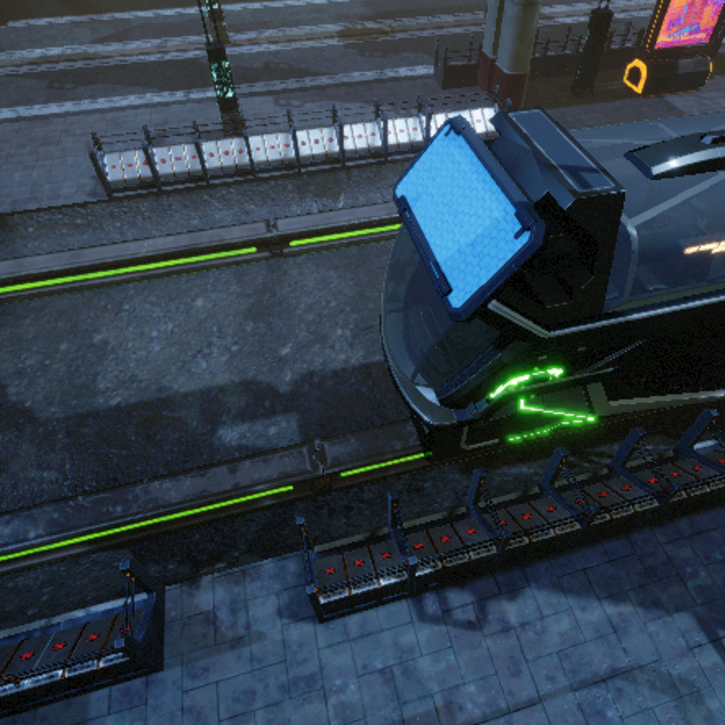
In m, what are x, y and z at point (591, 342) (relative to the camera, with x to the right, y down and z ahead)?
(2.80, -0.25, 6.18)

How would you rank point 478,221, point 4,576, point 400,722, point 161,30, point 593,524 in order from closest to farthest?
1. point 478,221
2. point 400,722
3. point 593,524
4. point 4,576
5. point 161,30

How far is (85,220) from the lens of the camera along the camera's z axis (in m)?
13.6

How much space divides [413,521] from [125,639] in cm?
384

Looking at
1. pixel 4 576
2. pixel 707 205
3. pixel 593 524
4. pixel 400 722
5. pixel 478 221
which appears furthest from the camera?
pixel 4 576

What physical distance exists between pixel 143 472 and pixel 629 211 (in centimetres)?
918

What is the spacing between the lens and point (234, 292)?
41.9 ft

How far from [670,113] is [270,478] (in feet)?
53.9

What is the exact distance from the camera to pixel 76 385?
440 inches

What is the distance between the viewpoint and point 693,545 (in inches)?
291

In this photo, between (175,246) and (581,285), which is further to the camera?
(175,246)

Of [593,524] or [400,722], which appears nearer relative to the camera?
[400,722]

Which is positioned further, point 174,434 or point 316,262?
point 316,262

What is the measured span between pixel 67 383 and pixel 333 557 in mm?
7224

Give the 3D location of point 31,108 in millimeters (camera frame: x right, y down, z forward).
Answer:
(-10316, -8024, 16878)

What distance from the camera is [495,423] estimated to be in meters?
7.93

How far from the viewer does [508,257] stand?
5.03m

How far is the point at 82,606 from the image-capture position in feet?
25.5

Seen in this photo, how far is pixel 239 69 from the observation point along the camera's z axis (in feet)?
60.7

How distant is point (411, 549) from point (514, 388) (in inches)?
101

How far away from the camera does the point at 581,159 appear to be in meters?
5.36

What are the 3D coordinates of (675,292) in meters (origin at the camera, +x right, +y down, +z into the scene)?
(3.65, -0.83, 5.82)

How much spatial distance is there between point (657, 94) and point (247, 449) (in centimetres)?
1721
